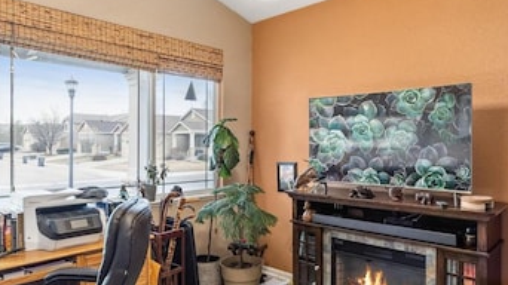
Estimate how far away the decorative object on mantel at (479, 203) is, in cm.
229.7
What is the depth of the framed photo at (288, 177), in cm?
365.8
